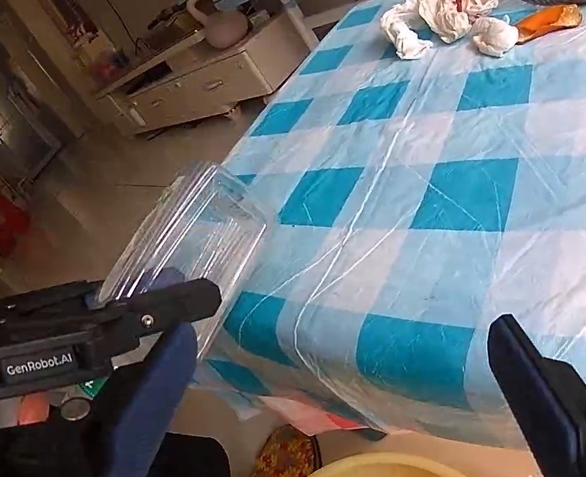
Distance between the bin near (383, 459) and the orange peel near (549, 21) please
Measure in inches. I'd say 15.6 in.
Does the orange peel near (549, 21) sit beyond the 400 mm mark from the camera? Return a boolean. False
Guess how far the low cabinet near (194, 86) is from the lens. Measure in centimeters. Its depth is about 168.5 cm.
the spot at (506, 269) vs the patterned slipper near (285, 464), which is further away The patterned slipper near (285, 464) is farther.
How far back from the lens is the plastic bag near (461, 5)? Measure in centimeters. Maybe 33.4 cm.
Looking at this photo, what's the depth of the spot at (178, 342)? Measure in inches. 4.0 in, roughly.
